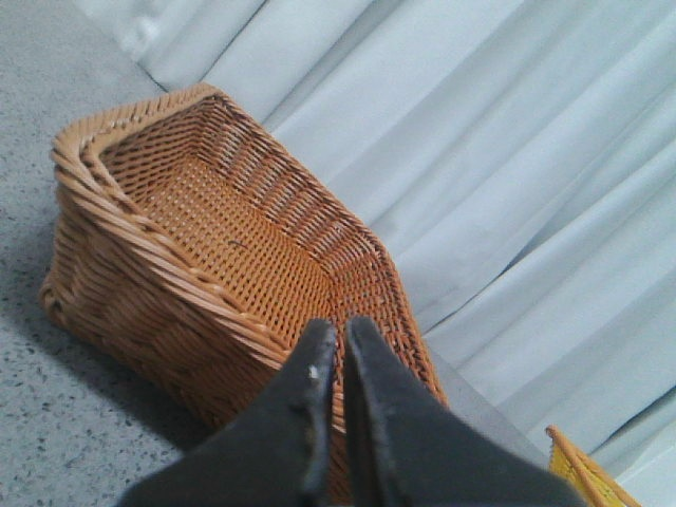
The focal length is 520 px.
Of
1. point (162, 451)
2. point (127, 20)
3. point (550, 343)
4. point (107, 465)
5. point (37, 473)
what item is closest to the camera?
point (37, 473)

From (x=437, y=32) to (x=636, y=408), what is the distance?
2.009 ft

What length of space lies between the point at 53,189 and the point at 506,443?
23.61 inches

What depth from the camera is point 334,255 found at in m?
0.511

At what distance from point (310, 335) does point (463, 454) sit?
0.148ft

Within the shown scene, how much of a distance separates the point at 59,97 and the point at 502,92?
0.468 m

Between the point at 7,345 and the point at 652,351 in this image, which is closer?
the point at 7,345

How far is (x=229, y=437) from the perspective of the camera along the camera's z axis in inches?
2.60

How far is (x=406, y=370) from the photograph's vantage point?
0.088 m

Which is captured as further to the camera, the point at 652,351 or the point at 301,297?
the point at 652,351

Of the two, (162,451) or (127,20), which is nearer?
(162,451)

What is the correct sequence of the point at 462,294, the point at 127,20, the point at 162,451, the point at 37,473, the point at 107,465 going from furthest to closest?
the point at 462,294 > the point at 127,20 > the point at 162,451 > the point at 107,465 > the point at 37,473

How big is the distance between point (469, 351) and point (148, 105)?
0.580m

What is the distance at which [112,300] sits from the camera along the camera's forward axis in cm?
19.7

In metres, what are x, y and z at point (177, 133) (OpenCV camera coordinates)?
(-0.110, -0.068, 0.358)

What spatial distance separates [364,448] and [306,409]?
0.016 meters

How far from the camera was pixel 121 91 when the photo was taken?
475 millimetres

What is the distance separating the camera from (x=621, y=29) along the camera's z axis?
1.928ft

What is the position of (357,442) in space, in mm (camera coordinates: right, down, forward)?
(3, 38, 94)

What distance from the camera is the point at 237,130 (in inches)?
18.43

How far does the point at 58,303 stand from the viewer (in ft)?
0.688

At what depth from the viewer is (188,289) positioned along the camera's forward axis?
0.176 meters

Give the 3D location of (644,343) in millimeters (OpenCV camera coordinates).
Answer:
(438, 159, 753)
